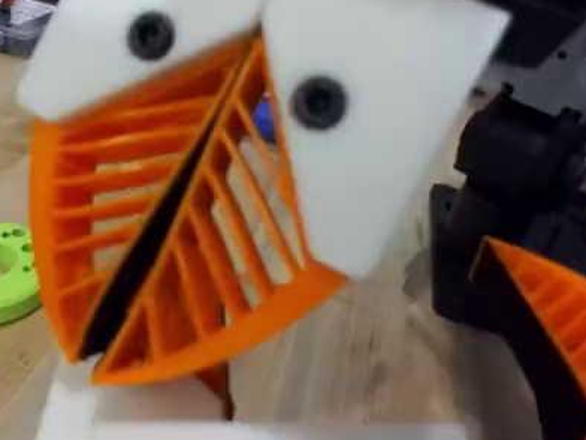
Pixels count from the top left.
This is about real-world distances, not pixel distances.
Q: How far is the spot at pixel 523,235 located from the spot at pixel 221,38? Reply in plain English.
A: ~40.4 cm
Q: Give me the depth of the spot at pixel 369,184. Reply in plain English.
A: Depth: 12.1 cm.
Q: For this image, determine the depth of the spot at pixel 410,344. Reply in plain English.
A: The depth is 40.5 cm.
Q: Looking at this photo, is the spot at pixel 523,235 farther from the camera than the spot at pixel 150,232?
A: yes
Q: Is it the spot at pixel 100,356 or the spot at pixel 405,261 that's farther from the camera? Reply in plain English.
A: The more distant is the spot at pixel 405,261.
